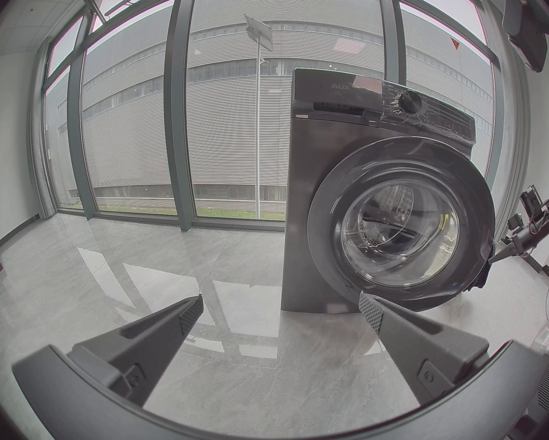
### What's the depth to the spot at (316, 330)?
59.4 centimetres.

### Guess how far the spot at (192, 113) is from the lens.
99.0 centimetres.

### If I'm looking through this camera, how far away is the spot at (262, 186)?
120.6 centimetres.

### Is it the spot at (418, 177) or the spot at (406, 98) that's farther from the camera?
The spot at (418, 177).

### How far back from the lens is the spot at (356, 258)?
50.0 centimetres.

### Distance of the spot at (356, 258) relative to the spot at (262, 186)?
87.1 centimetres.

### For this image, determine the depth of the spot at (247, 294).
75.3 centimetres.

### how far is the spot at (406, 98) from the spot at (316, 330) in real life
81.0 centimetres.

